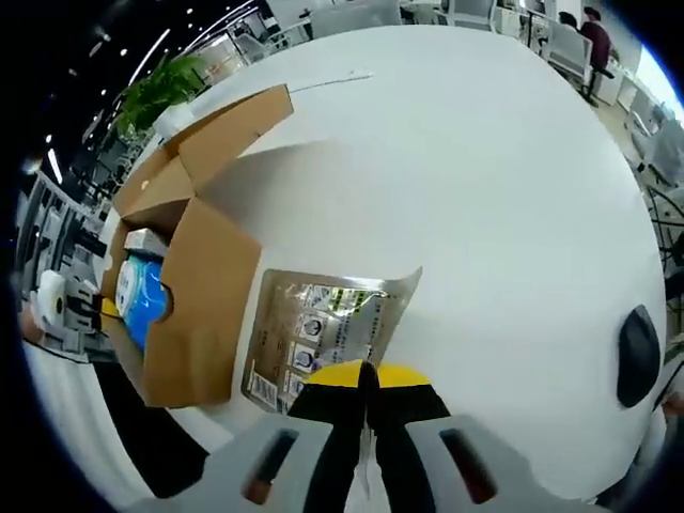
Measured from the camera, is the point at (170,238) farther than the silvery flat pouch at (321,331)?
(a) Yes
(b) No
a
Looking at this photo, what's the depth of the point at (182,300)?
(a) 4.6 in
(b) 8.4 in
a
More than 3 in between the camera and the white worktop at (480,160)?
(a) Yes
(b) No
a
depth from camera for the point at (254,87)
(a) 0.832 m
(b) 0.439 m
b
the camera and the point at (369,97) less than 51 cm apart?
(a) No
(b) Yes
b
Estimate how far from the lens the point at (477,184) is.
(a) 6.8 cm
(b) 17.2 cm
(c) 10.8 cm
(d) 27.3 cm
b
